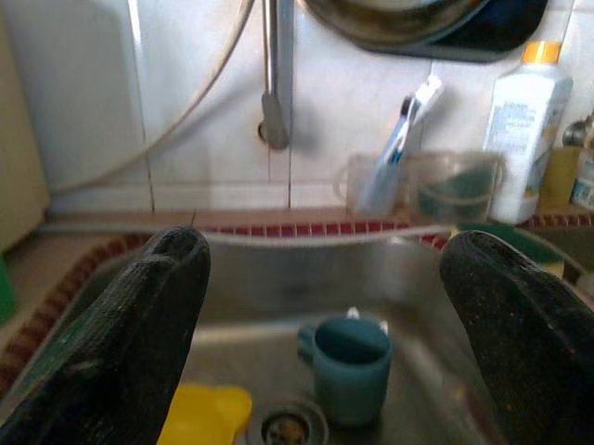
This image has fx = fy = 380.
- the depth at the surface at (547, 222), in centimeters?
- ~54.0 centimetres.
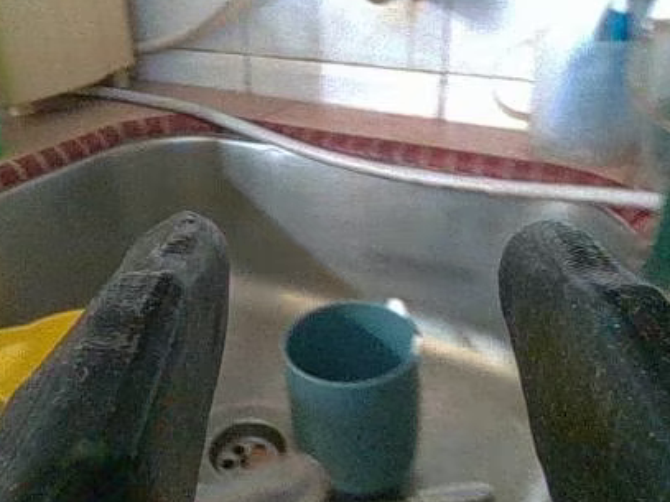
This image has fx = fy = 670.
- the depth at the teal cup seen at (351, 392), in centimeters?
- ~34.9 centimetres.
